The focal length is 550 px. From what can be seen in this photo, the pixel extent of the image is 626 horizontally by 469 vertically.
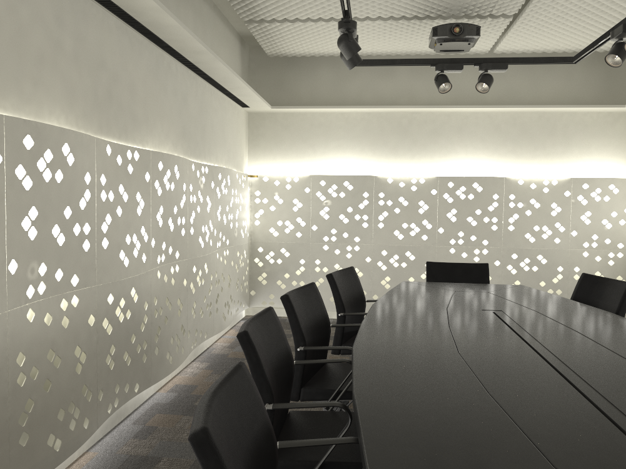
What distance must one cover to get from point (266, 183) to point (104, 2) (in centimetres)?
295

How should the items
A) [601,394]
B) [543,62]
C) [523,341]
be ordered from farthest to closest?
1. [543,62]
2. [523,341]
3. [601,394]

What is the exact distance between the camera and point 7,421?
1869 mm

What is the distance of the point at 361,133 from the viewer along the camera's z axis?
211 inches

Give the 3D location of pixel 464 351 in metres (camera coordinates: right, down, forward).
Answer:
(0.50, 0.39, 1.83)

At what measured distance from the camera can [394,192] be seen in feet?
17.1

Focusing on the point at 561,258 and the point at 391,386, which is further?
the point at 561,258

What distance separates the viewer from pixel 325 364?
264 cm

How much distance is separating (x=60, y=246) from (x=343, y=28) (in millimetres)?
1697

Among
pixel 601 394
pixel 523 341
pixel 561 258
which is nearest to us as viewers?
pixel 601 394

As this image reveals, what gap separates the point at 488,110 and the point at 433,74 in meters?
0.62

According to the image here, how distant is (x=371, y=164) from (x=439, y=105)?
33.3 inches

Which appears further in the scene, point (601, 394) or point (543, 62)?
point (543, 62)

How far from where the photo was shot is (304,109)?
17.2ft

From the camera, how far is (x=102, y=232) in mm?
2487

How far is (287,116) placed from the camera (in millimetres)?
5434

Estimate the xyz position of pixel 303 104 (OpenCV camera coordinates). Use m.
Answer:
(-0.09, -1.27, 5.41)

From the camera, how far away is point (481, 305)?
2676 mm

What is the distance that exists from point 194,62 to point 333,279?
5.52 ft

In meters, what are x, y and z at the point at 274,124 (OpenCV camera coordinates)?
(-0.37, -1.08, 5.45)

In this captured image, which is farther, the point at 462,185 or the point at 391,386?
the point at 462,185

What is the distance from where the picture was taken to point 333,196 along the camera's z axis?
542 cm

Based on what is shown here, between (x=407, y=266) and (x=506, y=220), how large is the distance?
1.00m
